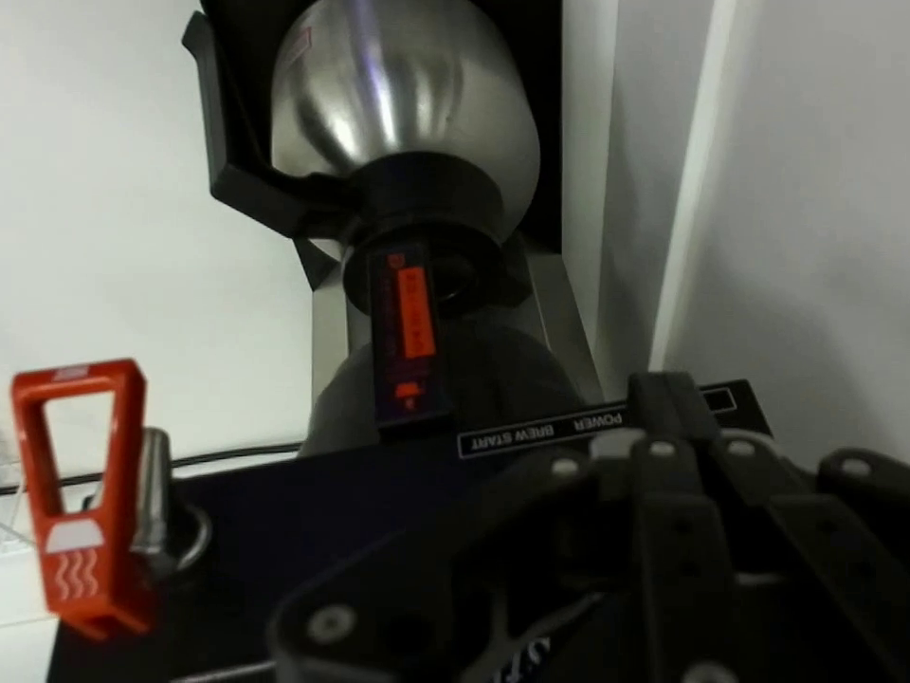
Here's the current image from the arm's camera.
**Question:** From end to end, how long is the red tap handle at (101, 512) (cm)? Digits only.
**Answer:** 7

